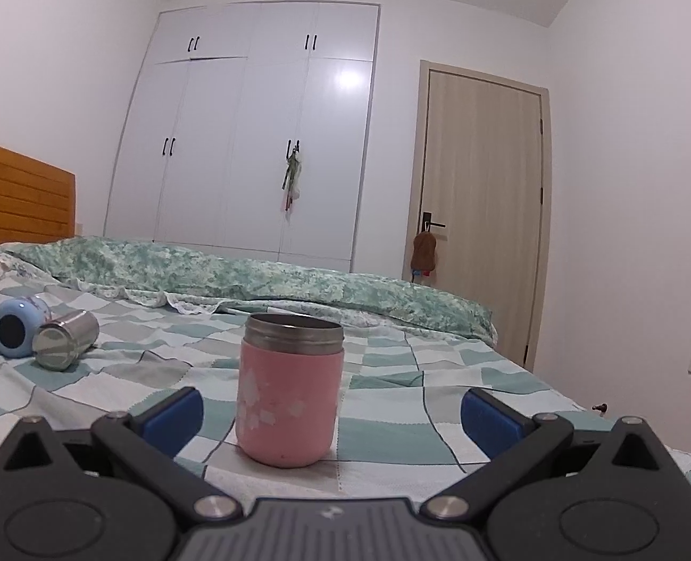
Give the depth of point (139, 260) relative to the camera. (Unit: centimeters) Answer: Somewhere near 129.1 cm.
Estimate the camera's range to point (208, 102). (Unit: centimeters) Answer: About 237.6 cm.
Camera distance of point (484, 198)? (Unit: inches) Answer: About 91.8 in from the camera.
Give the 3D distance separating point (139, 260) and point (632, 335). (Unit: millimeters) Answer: It comes to 2053 mm.
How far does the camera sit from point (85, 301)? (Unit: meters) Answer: Maybe 0.896 m.
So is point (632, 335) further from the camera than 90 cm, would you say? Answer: yes
